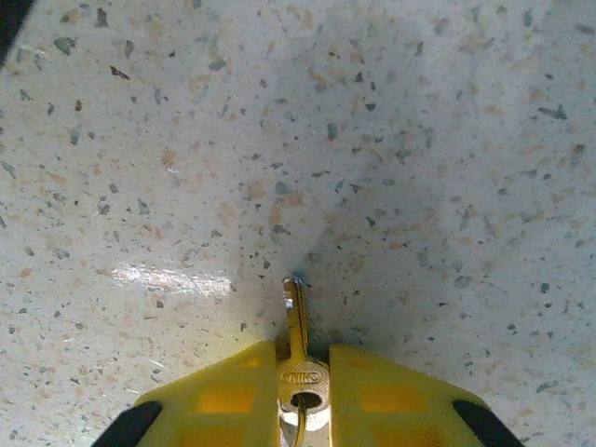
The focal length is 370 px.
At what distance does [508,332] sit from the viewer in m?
0.09

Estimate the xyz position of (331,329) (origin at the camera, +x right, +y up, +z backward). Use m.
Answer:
(0.008, -0.025, -0.090)

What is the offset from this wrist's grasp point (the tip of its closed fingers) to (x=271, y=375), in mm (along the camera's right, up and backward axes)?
(-7, 5, 20)

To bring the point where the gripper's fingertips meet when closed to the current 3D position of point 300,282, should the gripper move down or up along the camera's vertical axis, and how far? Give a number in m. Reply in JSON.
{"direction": "up", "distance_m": 0.022}

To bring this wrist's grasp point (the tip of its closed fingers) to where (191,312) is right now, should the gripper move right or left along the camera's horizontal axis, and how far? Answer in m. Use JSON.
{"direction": "left", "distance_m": 0.029}

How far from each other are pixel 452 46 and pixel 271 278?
6.1 cm

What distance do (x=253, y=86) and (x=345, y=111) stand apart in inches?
0.75

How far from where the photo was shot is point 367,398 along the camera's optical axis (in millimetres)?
70

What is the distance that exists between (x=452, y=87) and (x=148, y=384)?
10.7 centimetres

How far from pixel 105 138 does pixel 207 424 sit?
62 mm

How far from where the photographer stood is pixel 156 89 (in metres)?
0.07

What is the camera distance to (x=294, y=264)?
8.5 cm

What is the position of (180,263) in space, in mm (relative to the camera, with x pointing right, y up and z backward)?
(-29, -9, -88)

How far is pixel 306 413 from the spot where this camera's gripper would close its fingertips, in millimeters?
14

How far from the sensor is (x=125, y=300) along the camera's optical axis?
0.308ft

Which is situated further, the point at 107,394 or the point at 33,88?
the point at 107,394

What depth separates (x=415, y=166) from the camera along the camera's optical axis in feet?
0.24

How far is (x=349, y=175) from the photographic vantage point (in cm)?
7.7

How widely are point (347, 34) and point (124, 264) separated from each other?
7.3 centimetres

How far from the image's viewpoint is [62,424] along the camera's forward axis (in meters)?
0.11

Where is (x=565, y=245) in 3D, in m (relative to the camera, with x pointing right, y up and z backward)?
(0.057, -0.004, -0.077)

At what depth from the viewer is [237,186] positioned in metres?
0.08

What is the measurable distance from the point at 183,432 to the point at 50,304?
6.3 centimetres

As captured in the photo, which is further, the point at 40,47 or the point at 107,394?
the point at 107,394
